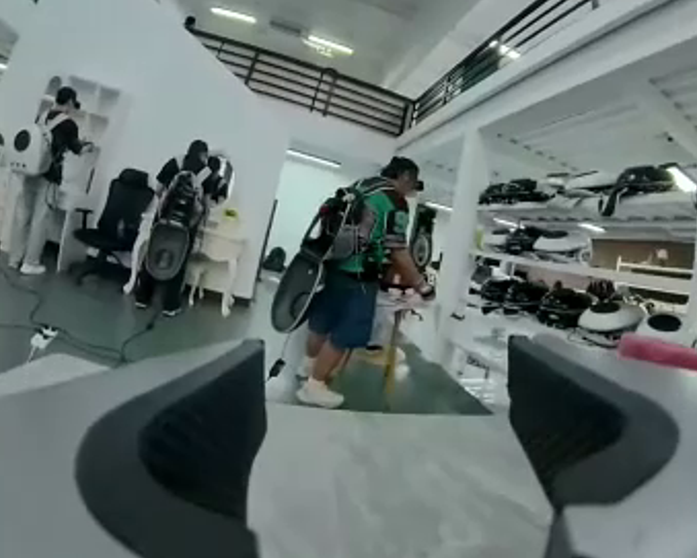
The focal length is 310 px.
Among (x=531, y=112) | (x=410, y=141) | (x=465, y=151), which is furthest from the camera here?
(x=410, y=141)

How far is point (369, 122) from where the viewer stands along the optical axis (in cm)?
483.7

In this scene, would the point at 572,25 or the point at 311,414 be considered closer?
the point at 311,414

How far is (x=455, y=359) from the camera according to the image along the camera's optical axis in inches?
118.72

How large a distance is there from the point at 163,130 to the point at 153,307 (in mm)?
1803

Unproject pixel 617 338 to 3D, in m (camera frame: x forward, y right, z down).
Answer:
(1.435, 1.492, 0.434)

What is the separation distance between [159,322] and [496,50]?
14.567ft

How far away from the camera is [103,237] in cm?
274.3

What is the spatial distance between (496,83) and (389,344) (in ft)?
8.043

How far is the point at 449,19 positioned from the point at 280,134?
141.55 inches

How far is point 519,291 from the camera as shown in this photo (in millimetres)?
2310

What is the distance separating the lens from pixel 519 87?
204.4 cm

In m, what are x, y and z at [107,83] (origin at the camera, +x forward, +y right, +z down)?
(2.483, -2.662, -1.861)

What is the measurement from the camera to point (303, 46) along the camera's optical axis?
589.1cm

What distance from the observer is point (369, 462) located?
0.511 meters

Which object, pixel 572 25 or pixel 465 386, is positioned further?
pixel 465 386

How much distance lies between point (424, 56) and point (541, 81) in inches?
155.10

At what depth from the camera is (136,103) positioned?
2656mm

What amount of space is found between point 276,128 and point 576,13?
3.294m

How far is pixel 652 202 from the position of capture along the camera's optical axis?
1152 millimetres

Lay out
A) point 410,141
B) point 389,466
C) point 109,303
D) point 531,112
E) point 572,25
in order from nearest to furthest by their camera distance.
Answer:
point 389,466
point 572,25
point 531,112
point 109,303
point 410,141

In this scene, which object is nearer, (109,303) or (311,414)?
(311,414)

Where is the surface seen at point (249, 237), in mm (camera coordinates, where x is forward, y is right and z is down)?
(3390, -1091, -423)
